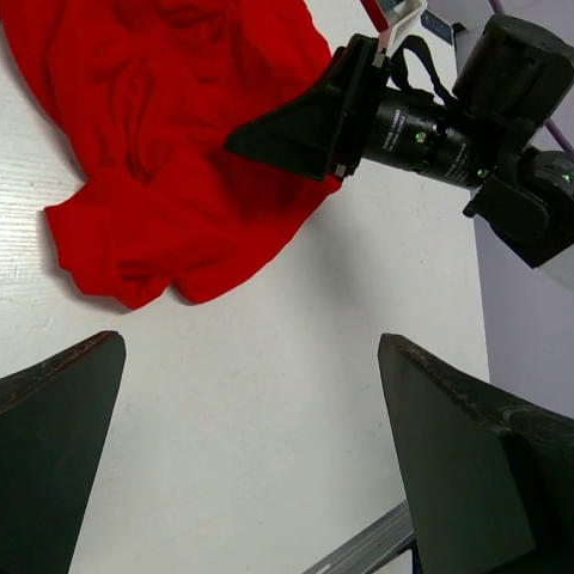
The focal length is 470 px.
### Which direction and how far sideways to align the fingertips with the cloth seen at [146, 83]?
0.087 m left.

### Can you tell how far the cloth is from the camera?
0.352 m.

